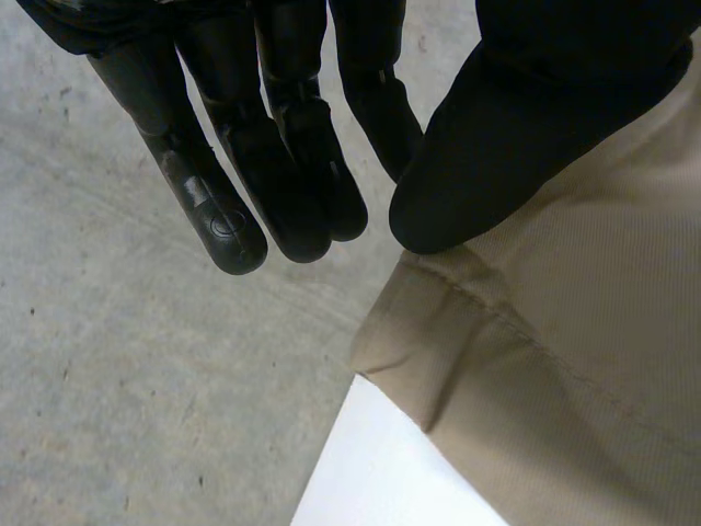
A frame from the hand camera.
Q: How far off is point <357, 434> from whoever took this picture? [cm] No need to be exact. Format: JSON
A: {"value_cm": 39}
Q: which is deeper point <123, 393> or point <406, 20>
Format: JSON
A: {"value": "point <406, 20>"}
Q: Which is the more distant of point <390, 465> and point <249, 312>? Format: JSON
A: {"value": "point <249, 312>"}
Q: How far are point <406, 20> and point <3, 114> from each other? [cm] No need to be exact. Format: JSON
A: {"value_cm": 52}
